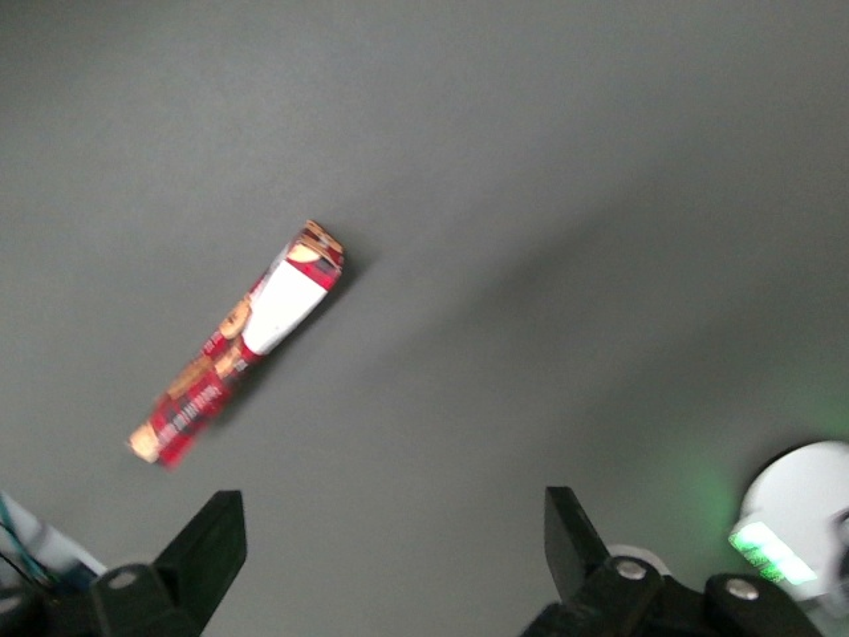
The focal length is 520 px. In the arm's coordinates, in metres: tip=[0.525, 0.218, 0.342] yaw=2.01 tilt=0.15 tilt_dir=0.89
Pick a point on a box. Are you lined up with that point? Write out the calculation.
Box: at (238, 343)
Spot straight below the gripper: (389, 276)
Offset right in the image ≈ -0.129 m
Offset up in the image ≈ -0.041 m
Image right, in the arm's axes = (cos(yaw), sin(yaw)) = (cos(2.01), sin(2.01)) = (-0.425, 0.905)
Image up, in the arm's axes = (-sin(yaw), cos(yaw)) = (-0.905, -0.425)
Move = offset right · image right + offset up · image up = -0.129 · (-0.425, 0.905) + (-0.041) · (-0.905, -0.425) = (0.092, -0.099) m
Target = tip + move = (0.525, 0.218) + (0.092, -0.099) = (0.617, 0.119) m
Length of the move = √(0.092² + (-0.099)²) = 0.135 m
Lined up (within 0.02 m)? 0.135 ≥ 0.02, so no
